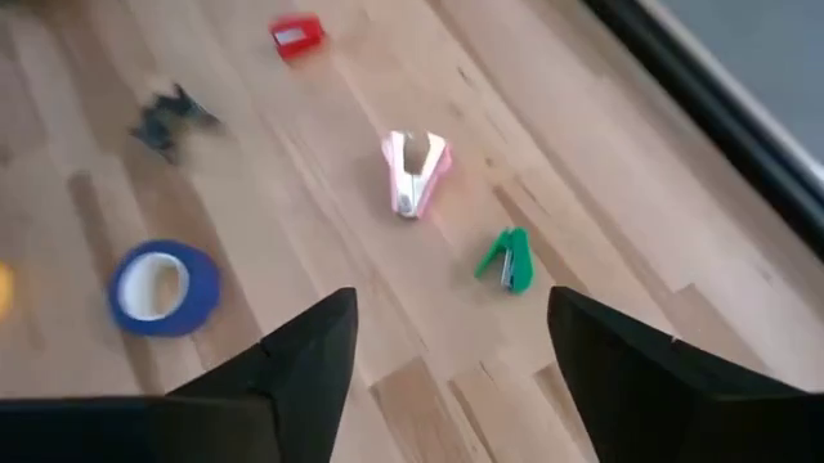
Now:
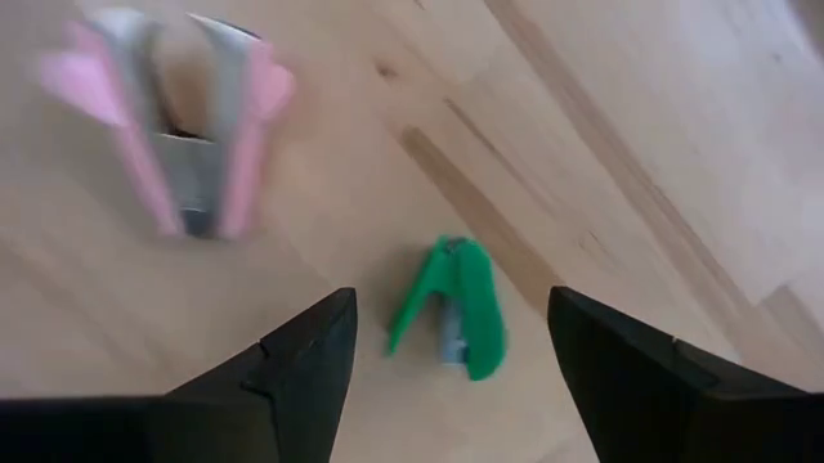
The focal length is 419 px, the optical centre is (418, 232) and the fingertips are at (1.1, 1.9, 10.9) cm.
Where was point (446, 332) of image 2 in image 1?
[504, 267]
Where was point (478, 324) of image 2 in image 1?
[519, 263]
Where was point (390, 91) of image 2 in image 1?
[490, 170]
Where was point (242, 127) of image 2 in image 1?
[433, 174]
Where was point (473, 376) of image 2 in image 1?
[515, 290]
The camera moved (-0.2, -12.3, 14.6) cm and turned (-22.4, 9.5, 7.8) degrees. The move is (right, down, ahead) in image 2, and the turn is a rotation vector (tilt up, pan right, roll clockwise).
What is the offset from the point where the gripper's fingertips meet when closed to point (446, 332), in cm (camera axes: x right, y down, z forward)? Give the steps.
Same point in image 1: (504, 267)
Lens distortion: small
Corrected for the turn = (504, 267) rotated by (22.4, -9.5, -7.8) degrees = (428, 92)
Disparity in y = 92 - 332 = -240 px
Pixels from centre = 92 - 232 = -140 px
Depth = (focal length * move down - pixels from centre * move ahead) / disparity = (419 * (-12.3) - (-140) * 14.6) / (-240) = (-5153.7 - (-2044)) / (-240) = -3109.7 / (-240) = 13.0 cm
Right of the camera = (x - centre x) * depth / focal length = (446 - 418) * 13.0 / 419 = 0.9 cm
Down from the camera = (y - centre y) * depth / focal length = (332 - 232) * 13.0 / 419 = 3.1 cm
From the fingertips = (right, down, depth) - fingertips = (0.9, 3.1, 13.0) - (1.1, 1.9, 10.9) = (-0.2, 1.2, 2.1) cm
Between the fingers? no
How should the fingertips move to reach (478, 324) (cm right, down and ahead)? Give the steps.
Same point in image 1: (519, 263)
Lens distortion: small
Corrected for the turn = (519, 263) rotated by (22.4, -9.5, -7.8) degrees = (442, 86)
Disparity in y = 86 - 324 = -238 px
Pixels from centre = 86 - 232 = -146 px
Depth = (focal length * move down - pixels from centre * move ahead) / disparity = (419 * (-12.3) - (-146) * 14.6) / (-238) = (-5153.7 - (-2131.6)) / (-238) = -3022.1 / (-238) = 12.7 cm
Right of the camera = (x - centre x) * depth / focal length = (478 - 418) * 12.7 / 419 = 1.8 cm
Down from the camera = (y - centre y) * depth / focal length = (324 - 232) * 12.7 / 419 = 2.8 cm
From the fingertips = (right, down, depth) - fingertips = (1.8, 2.8, 12.7) - (1.1, 1.9, 10.9) = (0.7, 0.9, 1.8) cm
Between the fingers? maybe
